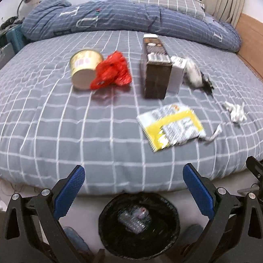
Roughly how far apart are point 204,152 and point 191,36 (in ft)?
2.909

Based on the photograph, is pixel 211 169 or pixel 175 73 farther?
pixel 175 73

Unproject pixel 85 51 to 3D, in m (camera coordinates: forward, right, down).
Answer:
(0.218, -0.100, -0.175)

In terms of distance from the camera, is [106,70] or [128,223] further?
[128,223]

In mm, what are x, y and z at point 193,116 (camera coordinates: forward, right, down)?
(213, 116, -29)

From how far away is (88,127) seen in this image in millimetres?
200

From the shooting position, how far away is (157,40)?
0.799 ft

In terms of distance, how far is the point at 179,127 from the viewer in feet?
0.643

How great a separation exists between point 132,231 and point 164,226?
211 millimetres

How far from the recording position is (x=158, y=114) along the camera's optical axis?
0.688 feet

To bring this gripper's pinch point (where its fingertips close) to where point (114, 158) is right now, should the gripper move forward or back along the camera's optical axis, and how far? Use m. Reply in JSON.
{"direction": "forward", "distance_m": 0.053}

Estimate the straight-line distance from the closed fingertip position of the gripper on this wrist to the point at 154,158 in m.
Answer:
0.065

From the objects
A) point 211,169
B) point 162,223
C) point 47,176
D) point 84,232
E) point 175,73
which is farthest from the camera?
point 84,232

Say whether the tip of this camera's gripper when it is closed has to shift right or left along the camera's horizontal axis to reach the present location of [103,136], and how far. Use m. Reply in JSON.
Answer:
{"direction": "left", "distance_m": 0.046}

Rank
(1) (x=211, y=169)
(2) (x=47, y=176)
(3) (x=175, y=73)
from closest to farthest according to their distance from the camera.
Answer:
(2) (x=47, y=176) < (1) (x=211, y=169) < (3) (x=175, y=73)

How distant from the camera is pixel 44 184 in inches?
6.98

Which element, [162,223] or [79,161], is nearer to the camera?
[79,161]

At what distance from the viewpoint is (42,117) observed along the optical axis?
0.640ft

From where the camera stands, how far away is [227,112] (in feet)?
0.860

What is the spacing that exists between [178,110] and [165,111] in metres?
0.025

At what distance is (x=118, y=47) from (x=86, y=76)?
0.969 feet

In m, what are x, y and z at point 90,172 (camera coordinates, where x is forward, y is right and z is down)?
(0.177, -0.062, 0.063)

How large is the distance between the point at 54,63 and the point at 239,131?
23.92 inches

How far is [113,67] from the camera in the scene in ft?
0.749

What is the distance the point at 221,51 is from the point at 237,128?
3.252ft

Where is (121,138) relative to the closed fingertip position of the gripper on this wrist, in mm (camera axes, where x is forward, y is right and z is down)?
(64, -17, -26)

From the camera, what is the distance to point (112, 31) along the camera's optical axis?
0.601m
